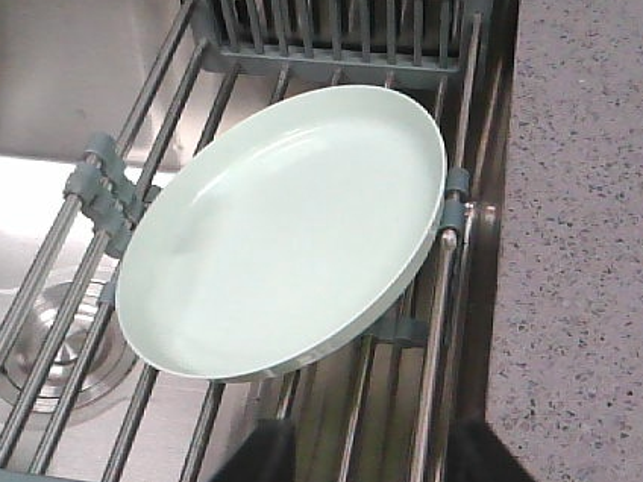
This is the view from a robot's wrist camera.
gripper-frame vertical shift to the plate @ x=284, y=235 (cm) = 4.4 down
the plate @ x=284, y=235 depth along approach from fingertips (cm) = 26.4
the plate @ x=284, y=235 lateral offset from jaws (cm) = 4.2 left
